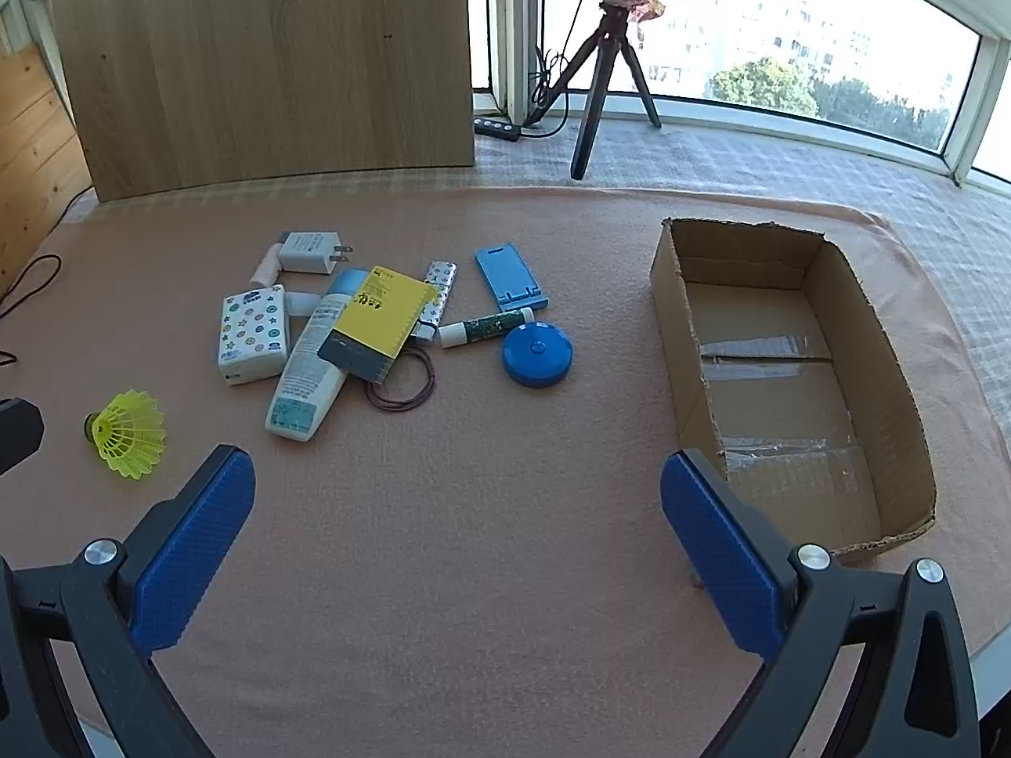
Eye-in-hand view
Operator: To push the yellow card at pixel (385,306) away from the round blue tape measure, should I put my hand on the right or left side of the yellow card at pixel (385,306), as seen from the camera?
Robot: Right.
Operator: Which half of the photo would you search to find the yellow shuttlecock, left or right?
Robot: Left.
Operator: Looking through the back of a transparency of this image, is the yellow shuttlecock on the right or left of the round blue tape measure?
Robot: Right.
